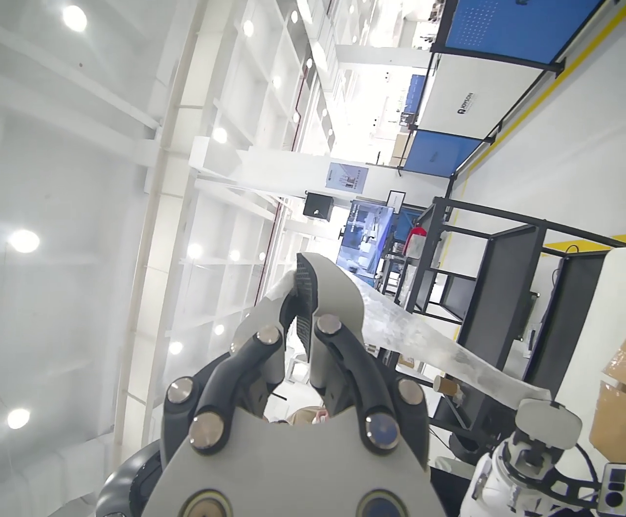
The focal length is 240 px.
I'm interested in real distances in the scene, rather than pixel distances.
Question: what is distance between the spot at (511, 205) and the spot at (513, 327)
Answer: 190.9 cm

Question: what is distance between the spot at (554, 151) and the spot at (550, 354)
Answer: 169.0 cm

Question: what is distance between the spot at (186, 95) and the spot at (521, 299)
Answer: 347.8 cm

Question: What's the range from the camera to the spot at (513, 327)?
Answer: 75.1 cm

Question: What is the depth value of the spot at (554, 151)?
Answer: 163.3 cm

Question: Quick one: depth of the spot at (550, 354)?
Answer: 89.1 cm

